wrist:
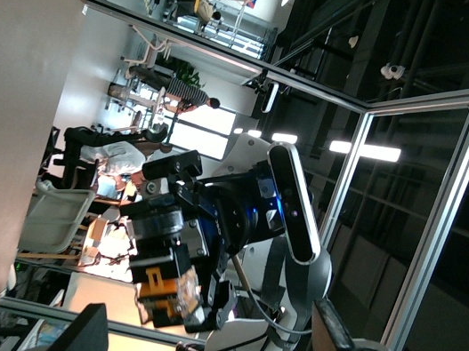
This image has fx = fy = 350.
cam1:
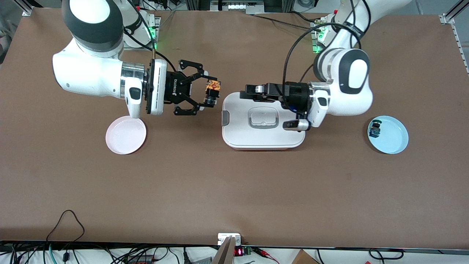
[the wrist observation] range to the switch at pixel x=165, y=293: 22.8 cm
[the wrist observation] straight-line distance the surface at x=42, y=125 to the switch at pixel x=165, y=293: 110.9 cm
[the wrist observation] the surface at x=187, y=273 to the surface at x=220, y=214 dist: 8.8 cm
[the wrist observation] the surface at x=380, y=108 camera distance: 123.1 cm
